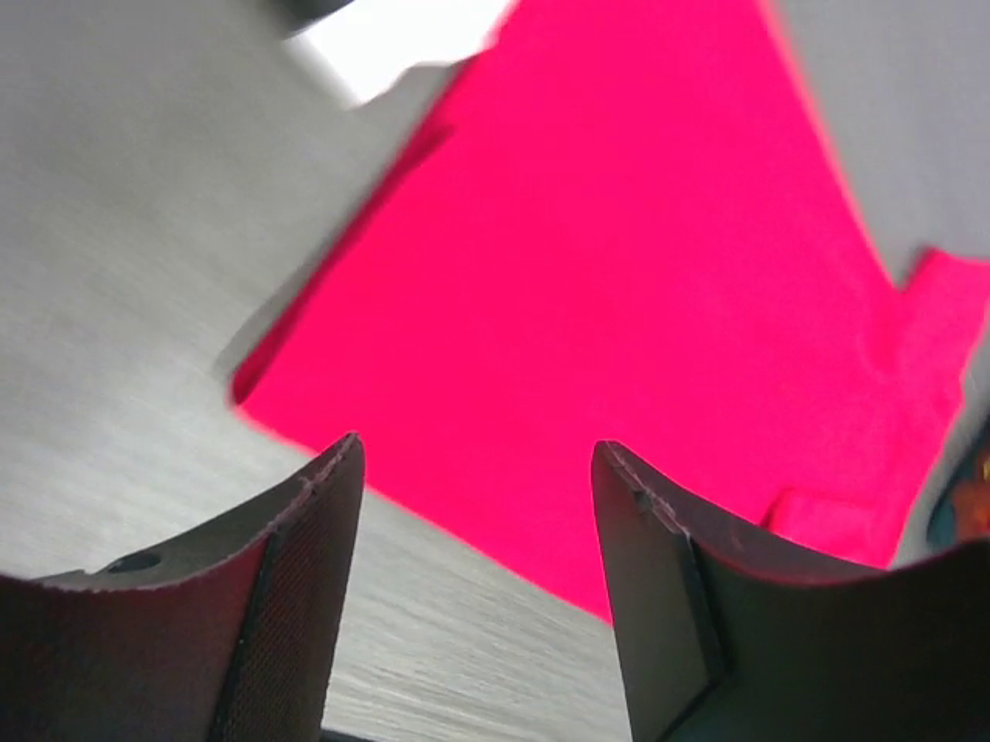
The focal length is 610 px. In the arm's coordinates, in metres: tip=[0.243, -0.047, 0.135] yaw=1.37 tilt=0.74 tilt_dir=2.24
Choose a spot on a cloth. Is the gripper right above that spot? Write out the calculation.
Cloth: at (613, 243)
Going straight down, the gripper lands at: (332, 333)
Offset right in the image ≈ 0.145 m
Offset up in the image ≈ 0.029 m
Image right, in the arm's axes = (cos(yaw), sin(yaw)) = (cos(1.37), sin(1.37)) = (0.199, 0.980)
Image up, in the arm's axes = (-sin(yaw), cos(yaw)) = (-0.980, 0.199)
Move = offset right × image right + offset up × image up = 0.145 × (0.199, 0.980) + 0.029 × (-0.980, 0.199) = (0.000, 0.148) m
Target = tip + move = (0.243, -0.047) + (0.000, 0.148) = (0.243, 0.101) m
Distance to move = √(0.000² + 0.148²) = 0.148 m
Lined up (within 0.02 m)? 0.148 ≥ 0.02, so no
